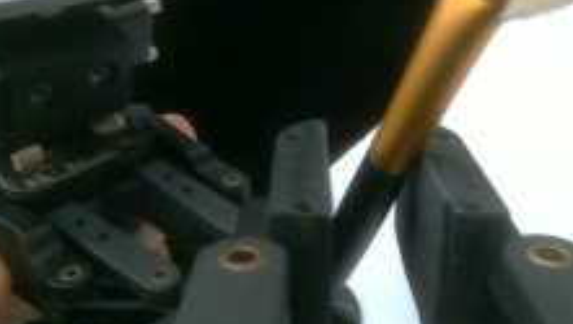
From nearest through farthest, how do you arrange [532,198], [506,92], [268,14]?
1. [532,198]
2. [506,92]
3. [268,14]

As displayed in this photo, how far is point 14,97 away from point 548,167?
0.959 ft

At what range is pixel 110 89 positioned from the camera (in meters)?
0.181

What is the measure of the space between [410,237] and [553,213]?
244mm

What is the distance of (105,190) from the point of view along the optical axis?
7.01 inches

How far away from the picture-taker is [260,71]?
1229 millimetres

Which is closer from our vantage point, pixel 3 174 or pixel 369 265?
pixel 3 174

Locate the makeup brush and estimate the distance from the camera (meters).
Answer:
[434, 63], 0.081 meters

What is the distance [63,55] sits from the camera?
162mm

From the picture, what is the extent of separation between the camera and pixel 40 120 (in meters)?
0.169

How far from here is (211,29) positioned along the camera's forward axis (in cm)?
118.4

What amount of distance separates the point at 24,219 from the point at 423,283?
116mm

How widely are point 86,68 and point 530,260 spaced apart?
14.0 centimetres

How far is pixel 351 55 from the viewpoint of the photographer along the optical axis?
50.32 inches

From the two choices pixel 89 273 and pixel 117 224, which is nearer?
pixel 89 273

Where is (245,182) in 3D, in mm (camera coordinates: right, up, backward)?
(-13, -6, -178)

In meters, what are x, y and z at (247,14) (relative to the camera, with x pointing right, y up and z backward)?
(-0.082, 0.317, -1.193)

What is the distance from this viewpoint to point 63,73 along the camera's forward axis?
6.46 inches
